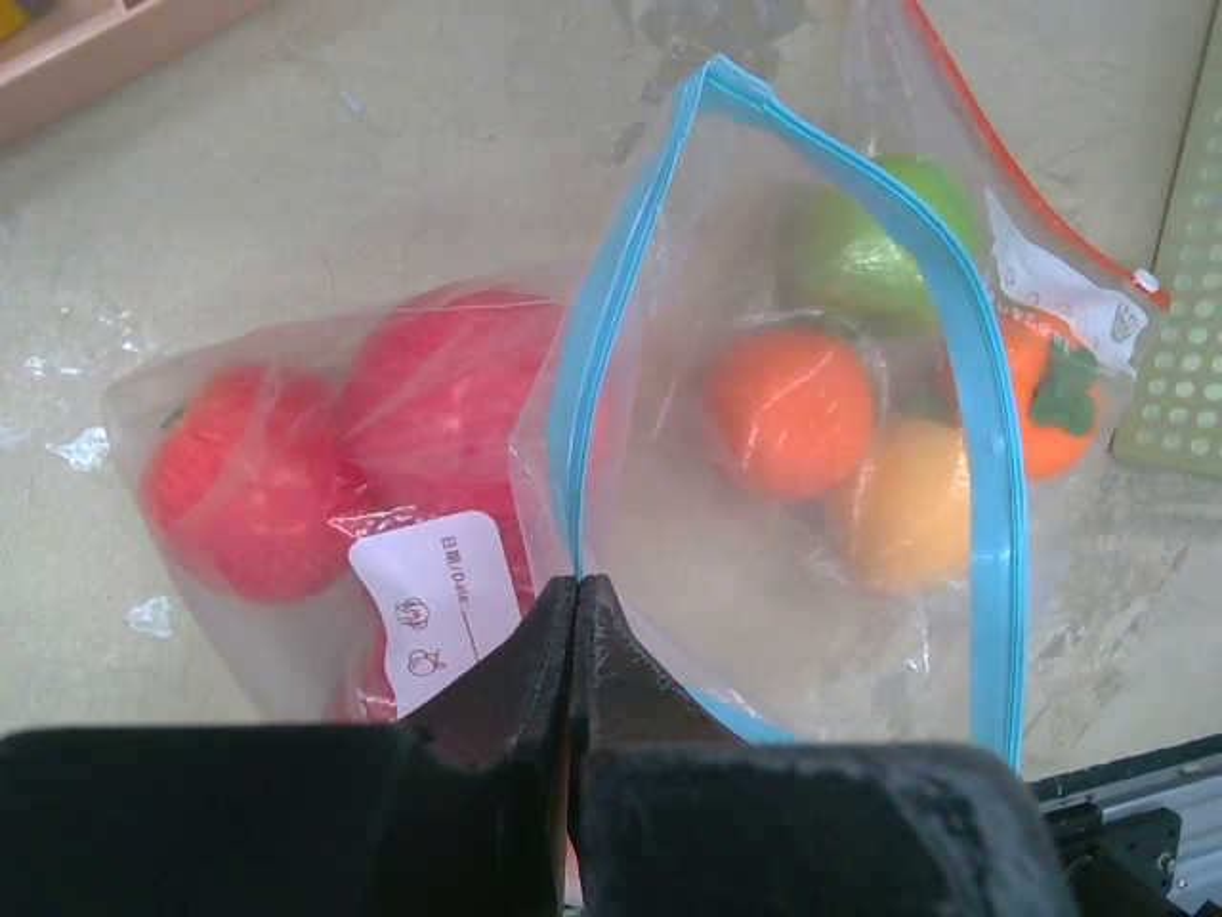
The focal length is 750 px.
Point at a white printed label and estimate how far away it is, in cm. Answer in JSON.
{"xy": [434, 574], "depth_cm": 19.5}
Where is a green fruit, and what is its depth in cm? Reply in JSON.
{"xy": [842, 262], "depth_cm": 30.5}
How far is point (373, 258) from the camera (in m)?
0.293
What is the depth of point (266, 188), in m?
0.276
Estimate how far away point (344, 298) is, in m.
0.292
